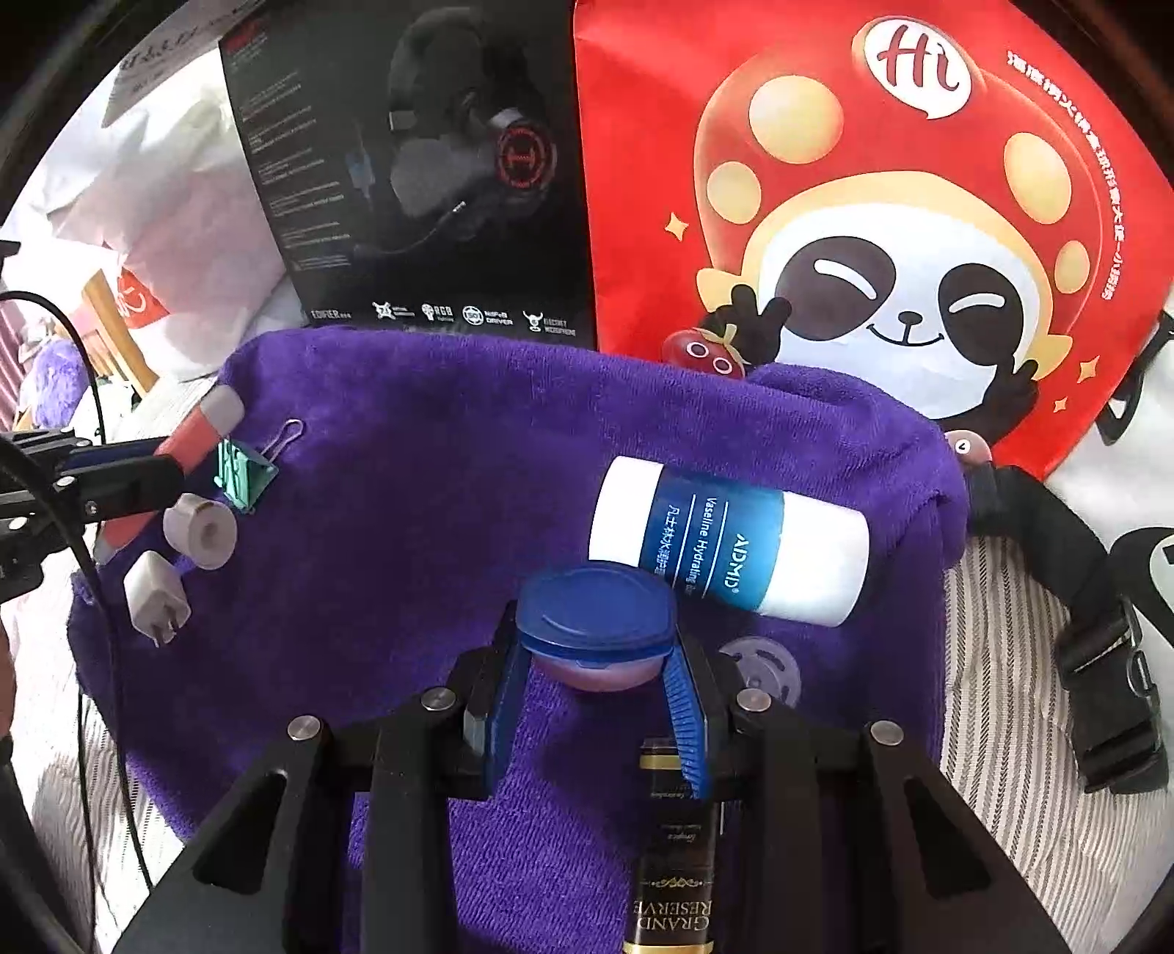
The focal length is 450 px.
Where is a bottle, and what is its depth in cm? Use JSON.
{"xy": [780, 555], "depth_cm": 10.6}
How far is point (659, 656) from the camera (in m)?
0.096
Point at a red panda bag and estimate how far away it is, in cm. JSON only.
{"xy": [907, 197], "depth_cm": 8.4}
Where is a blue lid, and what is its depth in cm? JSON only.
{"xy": [593, 614], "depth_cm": 9.9}
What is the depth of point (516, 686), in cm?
9.1
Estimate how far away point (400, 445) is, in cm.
17.6
